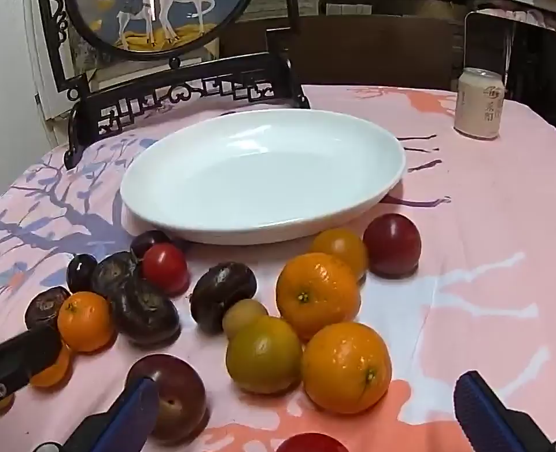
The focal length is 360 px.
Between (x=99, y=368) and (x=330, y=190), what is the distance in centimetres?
21.0

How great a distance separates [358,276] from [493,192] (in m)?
0.17

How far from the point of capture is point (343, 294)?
15.3 cm

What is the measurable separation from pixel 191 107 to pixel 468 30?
86.7cm

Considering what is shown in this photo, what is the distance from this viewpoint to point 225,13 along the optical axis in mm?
484

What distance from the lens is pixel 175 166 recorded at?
0.35 metres

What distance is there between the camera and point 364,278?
0.649 ft

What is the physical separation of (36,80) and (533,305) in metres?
1.62

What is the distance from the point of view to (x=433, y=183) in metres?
0.29

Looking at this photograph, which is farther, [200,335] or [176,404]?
[200,335]

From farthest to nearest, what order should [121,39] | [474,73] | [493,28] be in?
[493,28]
[121,39]
[474,73]

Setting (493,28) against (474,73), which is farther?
(493,28)

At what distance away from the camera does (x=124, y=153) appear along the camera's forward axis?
45.6 cm

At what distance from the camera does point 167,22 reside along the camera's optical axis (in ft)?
1.54

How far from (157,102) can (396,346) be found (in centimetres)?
52.7

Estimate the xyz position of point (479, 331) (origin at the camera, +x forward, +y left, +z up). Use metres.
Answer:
(0.152, -0.101, -0.051)

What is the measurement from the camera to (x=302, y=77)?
1180mm

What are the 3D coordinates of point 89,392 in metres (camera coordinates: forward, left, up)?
(0.149, 0.099, -0.081)

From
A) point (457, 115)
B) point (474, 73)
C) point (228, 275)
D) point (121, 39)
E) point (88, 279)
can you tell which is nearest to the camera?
point (228, 275)

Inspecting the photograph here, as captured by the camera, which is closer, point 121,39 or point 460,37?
point 121,39

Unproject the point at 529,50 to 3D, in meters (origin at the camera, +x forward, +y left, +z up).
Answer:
(0.870, -0.812, 0.632)

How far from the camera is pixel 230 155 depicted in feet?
1.22

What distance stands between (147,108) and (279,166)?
32.5 centimetres
